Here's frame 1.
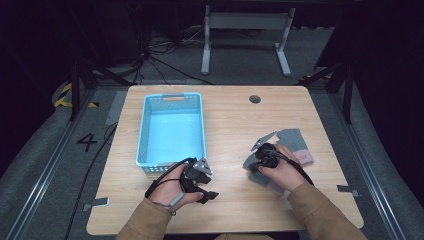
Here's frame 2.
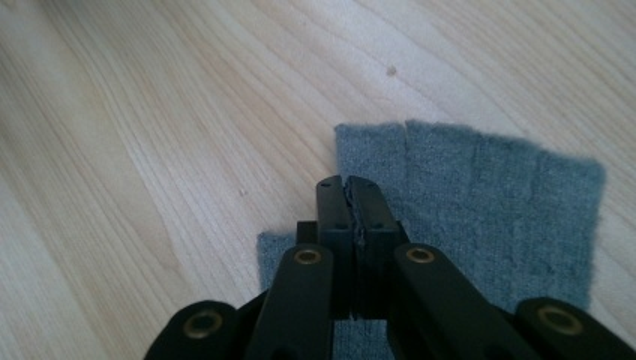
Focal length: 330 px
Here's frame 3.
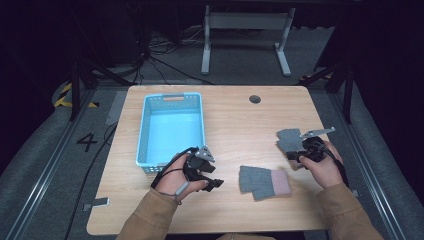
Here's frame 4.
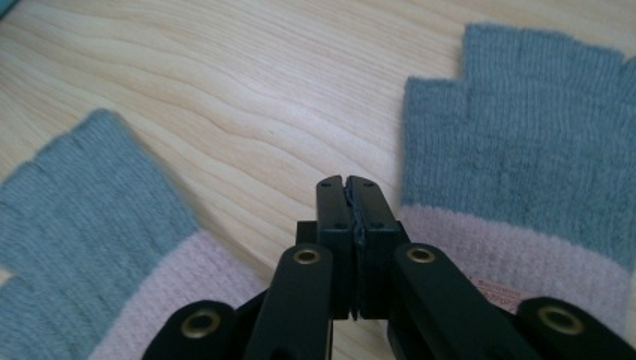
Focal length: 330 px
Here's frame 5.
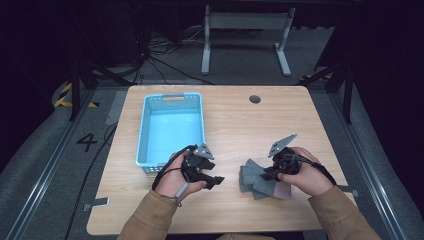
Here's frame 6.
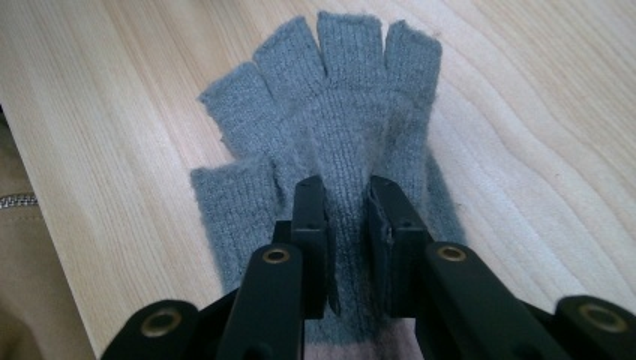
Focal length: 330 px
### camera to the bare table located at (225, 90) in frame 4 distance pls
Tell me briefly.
Roughly 181 mm.

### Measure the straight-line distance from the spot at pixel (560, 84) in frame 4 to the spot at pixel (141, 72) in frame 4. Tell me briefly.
Best guess: 225 mm.

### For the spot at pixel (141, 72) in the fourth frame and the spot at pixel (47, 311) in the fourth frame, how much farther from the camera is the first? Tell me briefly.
Close to 48 mm.

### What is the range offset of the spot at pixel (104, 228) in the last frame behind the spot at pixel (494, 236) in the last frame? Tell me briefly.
Looks like 23 mm.

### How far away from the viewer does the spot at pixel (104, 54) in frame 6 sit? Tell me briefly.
Close to 193 mm.

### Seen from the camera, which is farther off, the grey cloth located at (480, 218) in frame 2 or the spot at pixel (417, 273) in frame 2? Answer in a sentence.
The grey cloth located at (480, 218) in frame 2 is more distant.

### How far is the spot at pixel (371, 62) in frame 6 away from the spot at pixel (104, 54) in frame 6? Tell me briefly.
roughly 180 mm

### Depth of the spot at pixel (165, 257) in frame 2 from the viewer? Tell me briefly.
Depth: 124 mm.

